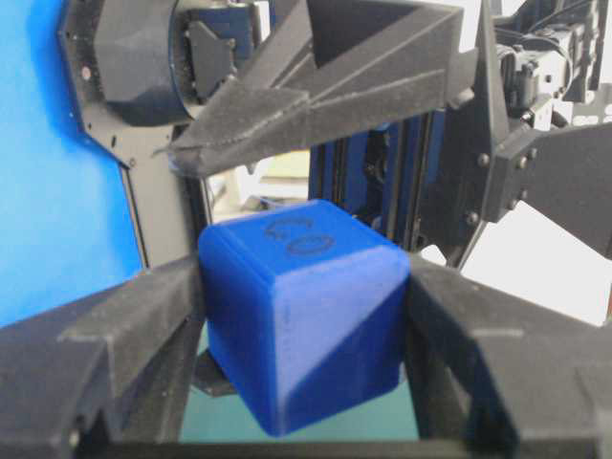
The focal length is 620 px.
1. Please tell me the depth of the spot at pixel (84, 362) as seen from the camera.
8.5 cm
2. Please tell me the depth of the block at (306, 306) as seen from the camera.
12.8 cm
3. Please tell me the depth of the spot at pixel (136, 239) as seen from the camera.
65.2 cm
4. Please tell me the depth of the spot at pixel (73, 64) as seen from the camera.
52.3 cm
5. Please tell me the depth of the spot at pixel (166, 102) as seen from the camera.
56.3 cm
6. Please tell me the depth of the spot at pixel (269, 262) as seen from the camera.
13.1 cm
